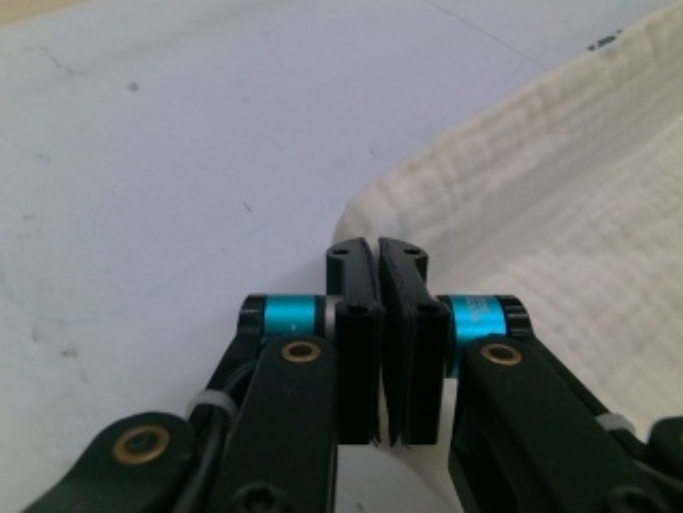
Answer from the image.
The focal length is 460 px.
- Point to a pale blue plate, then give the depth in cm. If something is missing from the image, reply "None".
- None
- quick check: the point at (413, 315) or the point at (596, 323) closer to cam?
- the point at (413, 315)
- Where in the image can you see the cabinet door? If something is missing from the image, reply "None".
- None
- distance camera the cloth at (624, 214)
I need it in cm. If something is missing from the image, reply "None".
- 19.8 cm
